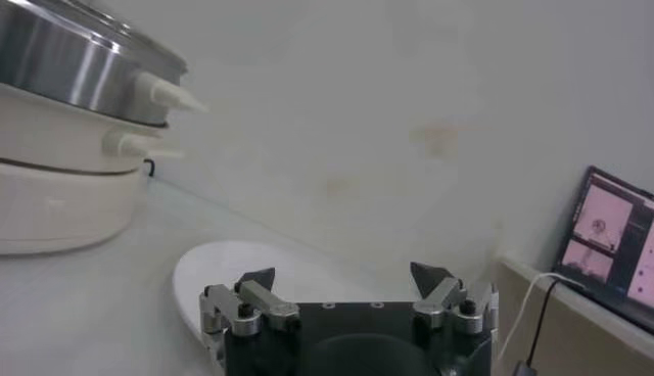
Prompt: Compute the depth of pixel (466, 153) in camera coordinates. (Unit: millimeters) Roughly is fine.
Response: ~710 mm

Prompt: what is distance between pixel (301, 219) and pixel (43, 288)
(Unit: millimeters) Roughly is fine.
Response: ~474 mm

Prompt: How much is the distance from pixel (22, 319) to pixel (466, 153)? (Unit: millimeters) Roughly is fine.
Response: ~715 mm

